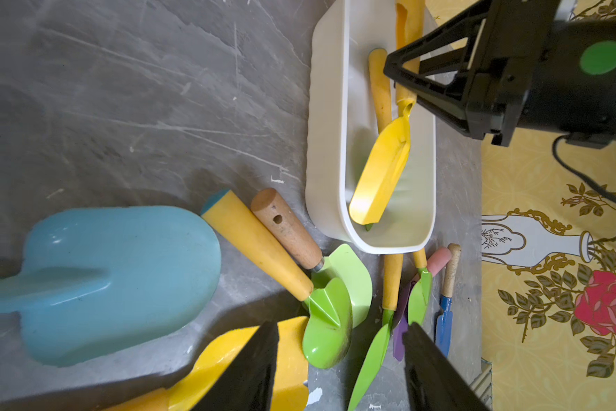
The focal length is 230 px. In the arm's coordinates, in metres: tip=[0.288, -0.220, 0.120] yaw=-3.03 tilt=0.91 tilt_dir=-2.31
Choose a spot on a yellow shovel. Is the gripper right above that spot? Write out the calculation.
Yellow shovel: pixel (156, 404)
Where the gripper would land: (229, 282)
Error right in the image ~ -0.044 m
Error up in the image ~ -0.054 m
Image right, in the arm's axes = (cos(yaw), sin(yaw)) = (cos(-3.03), sin(-3.03)) = (-0.994, -0.111)
Image up, in the arm's axes = (-sin(yaw), cos(yaw)) = (0.111, -0.994)
Move = error right * image right + error up * image up = -0.044 * (-0.994, -0.111) + (-0.054) * (0.111, -0.994) = (0.038, 0.059) m
Target = tip + move = (0.288, -0.220) + (0.038, 0.059) = (0.326, -0.161) m
Length of the move = sqrt(0.038**2 + 0.059**2) = 0.070 m
Lined up (within 0.02 m)? 0.070 >= 0.02, so no
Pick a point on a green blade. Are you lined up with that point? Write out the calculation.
Green blade: pixel (419, 298)
Where the gripper would land: (229, 282)
Error right in the image ~ 0.258 m
Error up in the image ~ -0.060 m
Image right, in the arm's axes = (cos(yaw), sin(yaw)) = (cos(-3.03), sin(-3.03)) = (-0.994, -0.111)
Image up, in the arm's axes = (-sin(yaw), cos(yaw)) = (0.111, -0.994)
Move = error right * image right + error up * image up = 0.258 * (-0.994, -0.111) + (-0.060) * (0.111, -0.994) = (-0.263, 0.031) m
Target = tip + move = (0.288, -0.220) + (-0.263, 0.031) = (0.025, -0.189) m
Length of the move = sqrt((-0.263)**2 + 0.031**2) = 0.265 m
Lined up (within 0.02 m)? 0.265 >= 0.02, so no
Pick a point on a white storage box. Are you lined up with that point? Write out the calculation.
White storage box: pixel (370, 27)
Where the gripper would land: (229, 282)
Error right in the image ~ 0.135 m
Error up in the image ~ 0.250 m
Image right, in the arm's axes = (cos(yaw), sin(yaw)) = (cos(-3.03), sin(-3.03)) = (-0.994, -0.111)
Image up, in the arm's axes = (-sin(yaw), cos(yaw)) = (0.111, -0.994)
Move = error right * image right + error up * image up = 0.135 * (-0.994, -0.111) + 0.250 * (0.111, -0.994) = (-0.106, -0.263) m
Target = tip + move = (0.288, -0.220) + (-0.106, -0.263) = (0.182, -0.483) m
Length of the move = sqrt((-0.106)**2 + (-0.263)**2) = 0.284 m
Lined up (within 0.02 m)? 0.284 >= 0.02, so no
